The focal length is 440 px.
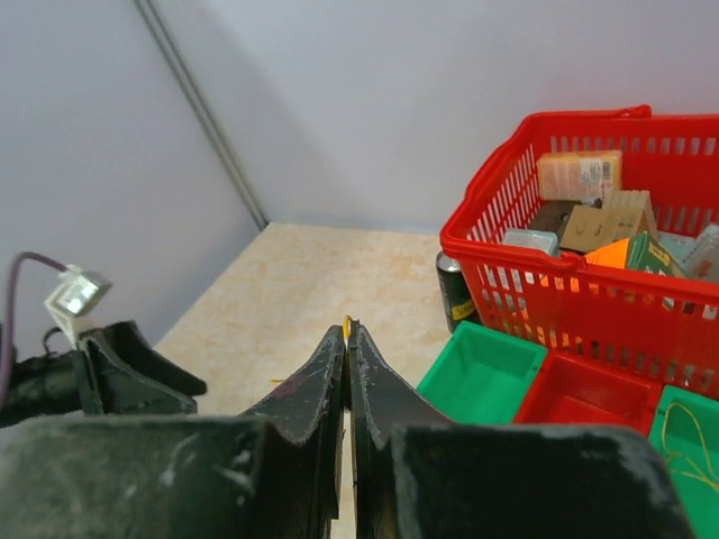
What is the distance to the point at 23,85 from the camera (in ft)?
2.339

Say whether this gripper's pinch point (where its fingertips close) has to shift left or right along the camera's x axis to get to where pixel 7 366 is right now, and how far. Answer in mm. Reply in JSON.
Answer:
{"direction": "left", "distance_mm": 320}

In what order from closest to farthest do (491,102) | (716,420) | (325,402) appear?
(325,402) → (716,420) → (491,102)

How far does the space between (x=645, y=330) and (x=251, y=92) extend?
813 millimetres

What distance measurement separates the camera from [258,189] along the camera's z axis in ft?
3.630

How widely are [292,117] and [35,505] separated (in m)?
0.934

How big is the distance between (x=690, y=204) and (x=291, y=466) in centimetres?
72.8

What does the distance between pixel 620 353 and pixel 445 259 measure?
0.240 m

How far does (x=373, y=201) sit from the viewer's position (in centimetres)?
94.9

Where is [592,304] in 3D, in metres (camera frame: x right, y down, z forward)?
(0.242, 0.033, 0.454)

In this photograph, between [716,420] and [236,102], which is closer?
[716,420]

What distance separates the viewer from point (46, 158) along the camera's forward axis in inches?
29.72

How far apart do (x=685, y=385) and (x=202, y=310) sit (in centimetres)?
84.4

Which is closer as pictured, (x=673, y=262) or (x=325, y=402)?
(x=325, y=402)

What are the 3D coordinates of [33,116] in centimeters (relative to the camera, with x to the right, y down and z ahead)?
(-54.8, -26.4, 73.0)

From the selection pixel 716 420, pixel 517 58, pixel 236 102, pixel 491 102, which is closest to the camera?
pixel 716 420

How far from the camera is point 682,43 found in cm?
52.5

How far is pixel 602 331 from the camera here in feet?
1.562

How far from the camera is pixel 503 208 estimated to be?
0.608 m

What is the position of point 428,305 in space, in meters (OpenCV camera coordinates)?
(0.120, 0.057, 0.763)

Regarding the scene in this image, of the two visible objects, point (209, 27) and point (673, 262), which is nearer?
point (673, 262)

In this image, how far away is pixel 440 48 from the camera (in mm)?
664

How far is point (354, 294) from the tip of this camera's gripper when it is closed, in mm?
694

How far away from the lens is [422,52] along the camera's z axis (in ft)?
2.234

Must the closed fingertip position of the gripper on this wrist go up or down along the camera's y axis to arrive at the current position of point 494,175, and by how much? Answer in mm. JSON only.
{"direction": "up", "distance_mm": 149}

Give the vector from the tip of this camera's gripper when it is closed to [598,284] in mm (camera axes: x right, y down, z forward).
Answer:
(230, -9, 266)

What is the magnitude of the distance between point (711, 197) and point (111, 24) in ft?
3.364
